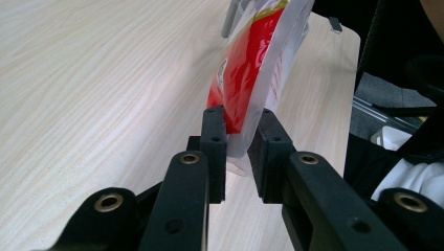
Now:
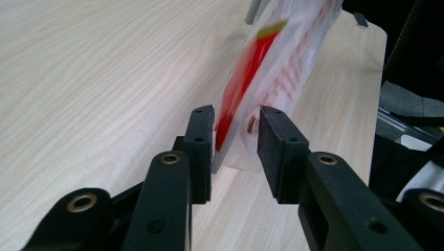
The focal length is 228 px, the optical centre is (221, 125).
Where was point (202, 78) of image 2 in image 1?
[181, 96]
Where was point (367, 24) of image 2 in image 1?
[341, 28]
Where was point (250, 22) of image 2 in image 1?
[226, 35]
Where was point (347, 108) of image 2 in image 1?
[321, 116]
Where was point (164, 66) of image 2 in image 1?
[143, 85]
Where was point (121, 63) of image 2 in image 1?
[100, 85]
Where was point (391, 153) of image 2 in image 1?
[365, 153]
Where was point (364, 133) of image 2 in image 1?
[338, 140]
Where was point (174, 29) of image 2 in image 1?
[151, 46]
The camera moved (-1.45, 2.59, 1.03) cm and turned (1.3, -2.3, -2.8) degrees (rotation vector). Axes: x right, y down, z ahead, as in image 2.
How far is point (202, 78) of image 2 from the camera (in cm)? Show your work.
Match in image 1: (181, 96)
Lens distortion: small
Without the rotation = (181, 96) rotated by (-1.3, 2.3, 2.8) degrees = (192, 100)
Shift in y = 100 - 78 = 22 px
Pixels from centre = 100 - 125 = -25 px
Depth = (focal length × move down - pixels from centre × move ahead) / shift = (228 × 2.59 - (-25) × 1.03) / 22 = (590.52 - (-25.75)) / 22 = 616.27 / 22 = 28.0 cm
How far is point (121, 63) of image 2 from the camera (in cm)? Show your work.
Match in image 1: (100, 85)
Lens distortion: small
Without the rotation = (100, 85) rotated by (-1.3, 2.3, 2.8) degrees = (114, 86)
Shift in y = 86 - 63 = 23 px
Pixels from centre = 86 - 125 = -39 px
Depth = (focal length × move down - pixels from centre × move ahead) / shift = (228 × 2.59 - (-39) × 1.03) / 23 = (590.52 - (-40.17)) / 23 = 630.69 / 23 = 27.4 cm
